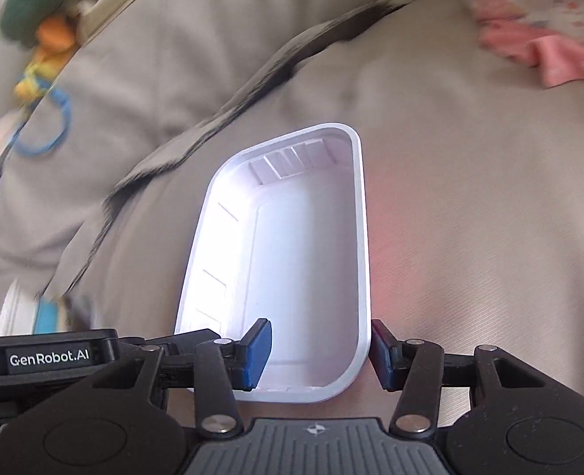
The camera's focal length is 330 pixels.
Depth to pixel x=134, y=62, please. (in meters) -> 0.433 m.
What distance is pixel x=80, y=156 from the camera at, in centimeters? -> 51.0 cm.
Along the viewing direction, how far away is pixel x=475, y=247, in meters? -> 0.152 m.
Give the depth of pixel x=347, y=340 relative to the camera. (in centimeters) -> 14.4 cm.
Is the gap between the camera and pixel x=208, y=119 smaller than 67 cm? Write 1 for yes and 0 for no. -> 1
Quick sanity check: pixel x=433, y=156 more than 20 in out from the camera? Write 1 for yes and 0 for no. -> 0
